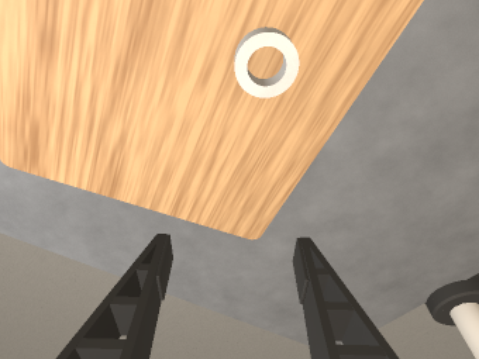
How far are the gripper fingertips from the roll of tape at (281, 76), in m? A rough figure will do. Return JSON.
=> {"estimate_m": 0.18}
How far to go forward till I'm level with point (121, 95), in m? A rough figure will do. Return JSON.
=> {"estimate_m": 0.19}
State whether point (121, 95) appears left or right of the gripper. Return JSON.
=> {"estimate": "left"}
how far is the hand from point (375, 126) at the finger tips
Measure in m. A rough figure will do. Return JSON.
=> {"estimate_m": 0.24}
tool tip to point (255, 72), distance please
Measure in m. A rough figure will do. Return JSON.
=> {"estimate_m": 0.19}
